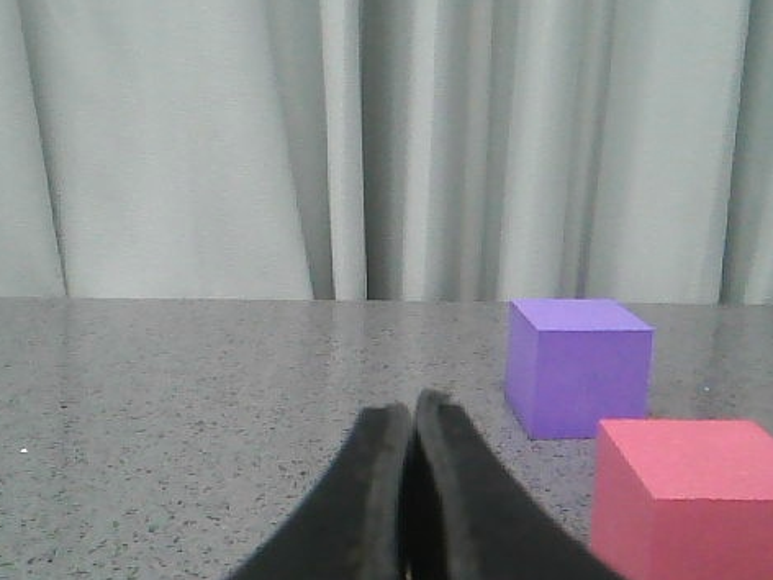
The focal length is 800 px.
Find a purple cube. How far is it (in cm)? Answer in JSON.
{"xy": [580, 353], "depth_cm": 40.9}
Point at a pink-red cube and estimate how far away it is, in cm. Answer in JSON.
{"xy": [711, 516], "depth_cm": 24.5}
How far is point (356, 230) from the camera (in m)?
0.67
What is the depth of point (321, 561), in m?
0.07
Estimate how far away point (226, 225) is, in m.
0.66
